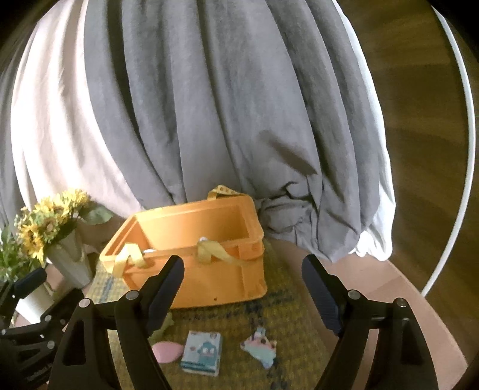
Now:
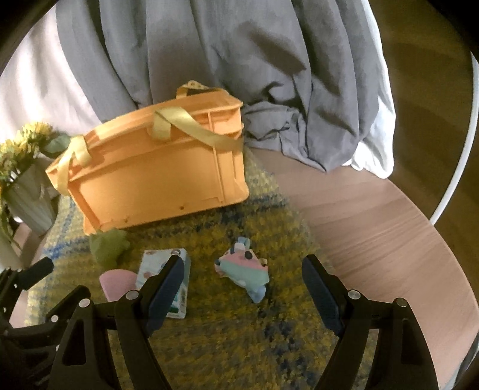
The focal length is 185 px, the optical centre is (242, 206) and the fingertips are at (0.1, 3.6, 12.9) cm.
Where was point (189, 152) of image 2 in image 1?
[223, 267]
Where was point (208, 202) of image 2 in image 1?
[235, 296]
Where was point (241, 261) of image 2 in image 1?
[258, 344]
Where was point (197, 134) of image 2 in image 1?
[229, 261]
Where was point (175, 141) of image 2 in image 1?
[213, 262]
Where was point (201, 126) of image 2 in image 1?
[233, 257]
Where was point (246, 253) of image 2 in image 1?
[262, 340]
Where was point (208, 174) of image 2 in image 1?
[236, 280]
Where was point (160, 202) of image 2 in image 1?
[199, 294]
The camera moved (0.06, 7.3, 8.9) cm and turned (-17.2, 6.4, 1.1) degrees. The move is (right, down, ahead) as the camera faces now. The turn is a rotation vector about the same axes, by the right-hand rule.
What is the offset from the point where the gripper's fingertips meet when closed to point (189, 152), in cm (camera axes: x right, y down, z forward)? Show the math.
Same point in image 1: (223, 267)
Lens distortion: too large to triangulate
Depth ≈ 20.4 cm
Right of the camera ≈ -6.2 cm
Down from the camera ≈ -6.2 cm
From the fingertips = (right, down, depth) - fingertips = (-6.2, -6.2, 20.4) - (0.1, 3.6, 12.9) = (-6.3, -9.8, 7.5) cm
Between the fingers? no
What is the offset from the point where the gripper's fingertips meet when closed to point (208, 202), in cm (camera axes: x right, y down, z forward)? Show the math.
Same point in image 1: (235, 296)
Lens distortion: too large to triangulate
Depth ≈ 25.6 cm
Right of the camera = (x - centre x) * depth / focal length = (208 - 242) * 25.6 / 185 = -4.7 cm
Down from the camera = (y - centre y) * depth / focal length = (202 - 206) * 25.6 / 185 = -0.6 cm
From the fingertips = (right, down, depth) - fingertips = (-4.7, -0.6, 25.6) - (0.1, 3.6, 12.9) = (-4.8, -4.2, 12.7) cm
Between the fingers? no
